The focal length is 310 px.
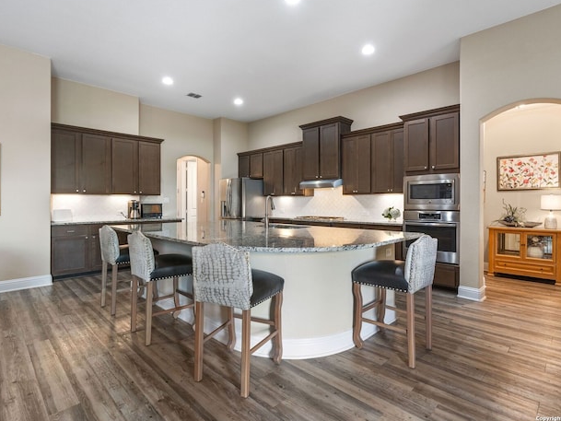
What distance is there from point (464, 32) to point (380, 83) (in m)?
1.62

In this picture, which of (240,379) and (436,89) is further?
(436,89)

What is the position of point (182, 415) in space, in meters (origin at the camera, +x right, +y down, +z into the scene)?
(-0.54, 1.14, 1.75)

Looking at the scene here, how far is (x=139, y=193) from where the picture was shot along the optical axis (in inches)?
231

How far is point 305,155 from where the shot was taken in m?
5.96

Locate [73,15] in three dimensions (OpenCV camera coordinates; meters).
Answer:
(-2.25, -2.12, 3.38)

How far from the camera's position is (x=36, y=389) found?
6.58 feet

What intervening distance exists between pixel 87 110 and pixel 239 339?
494cm

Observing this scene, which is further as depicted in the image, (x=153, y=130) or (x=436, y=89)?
(x=153, y=130)

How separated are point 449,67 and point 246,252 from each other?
14.4ft

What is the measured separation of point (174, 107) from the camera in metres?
6.55

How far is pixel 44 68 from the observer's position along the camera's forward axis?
441cm

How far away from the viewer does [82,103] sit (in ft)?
17.4

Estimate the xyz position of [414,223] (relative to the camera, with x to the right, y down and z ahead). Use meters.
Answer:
(1.86, 0.18, 4.27)

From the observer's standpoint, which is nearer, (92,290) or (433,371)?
(433,371)

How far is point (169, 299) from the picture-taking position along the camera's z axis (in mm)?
3440

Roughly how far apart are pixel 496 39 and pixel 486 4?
59cm

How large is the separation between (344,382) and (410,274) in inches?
33.5

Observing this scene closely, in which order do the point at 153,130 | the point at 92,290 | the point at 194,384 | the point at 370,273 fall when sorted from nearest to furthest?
the point at 194,384, the point at 370,273, the point at 92,290, the point at 153,130

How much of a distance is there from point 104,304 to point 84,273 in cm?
180

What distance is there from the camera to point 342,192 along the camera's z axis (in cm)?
582

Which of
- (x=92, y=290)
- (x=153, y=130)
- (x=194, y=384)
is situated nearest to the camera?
(x=194, y=384)

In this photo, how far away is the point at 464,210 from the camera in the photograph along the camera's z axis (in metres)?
3.84
